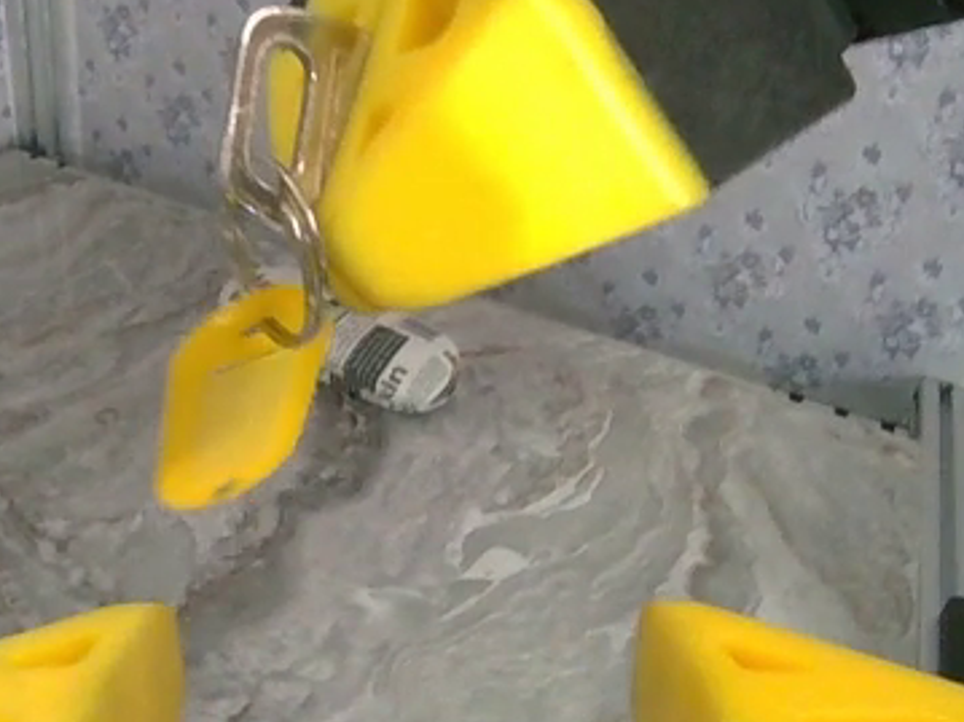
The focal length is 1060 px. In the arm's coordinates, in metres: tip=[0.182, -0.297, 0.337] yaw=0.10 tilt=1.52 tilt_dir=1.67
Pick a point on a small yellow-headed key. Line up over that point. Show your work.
Small yellow-headed key: pixel (240, 398)
Where the gripper would land: below the picture
Error right in the picture ≈ -0.019 m
Error up in the picture ≈ 0.031 m
Picture right, in the arm's axes = (cos(yaw), sin(yaw)) = (cos(0.10), sin(0.10)) = (0.995, 0.100)
Picture up, in the arm's axes = (-sin(yaw), cos(yaw)) = (-0.100, 0.995)
Move = error right × picture right + error up × picture up = -0.019 × (0.995, 0.100) + 0.031 × (-0.100, 0.995) = (-0.022, 0.029) m
Goal = tip + move = (0.182, -0.297) + (-0.022, 0.029) = (0.160, -0.268) m
Length of the move = √((-0.022)² + 0.029²) = 0.036 m
Lined up already (within 0.02 m)? 0.036 ≥ 0.02, so no
